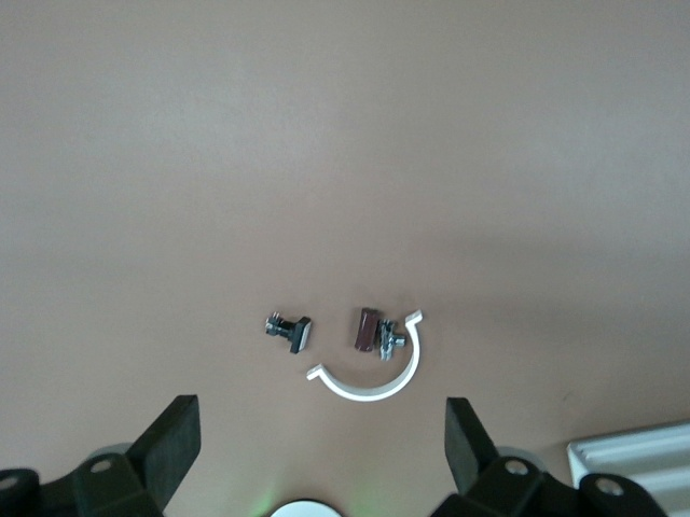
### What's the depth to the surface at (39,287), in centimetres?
Depth: 65.7 centimetres.

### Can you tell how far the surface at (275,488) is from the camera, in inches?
The depth is 28.0 inches.

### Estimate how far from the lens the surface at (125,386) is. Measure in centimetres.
Roughly 68.5 centimetres.

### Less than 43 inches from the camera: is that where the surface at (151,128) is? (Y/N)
Y

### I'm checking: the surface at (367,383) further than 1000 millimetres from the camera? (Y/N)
N

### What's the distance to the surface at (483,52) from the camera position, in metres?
Estimated at 0.553 metres.

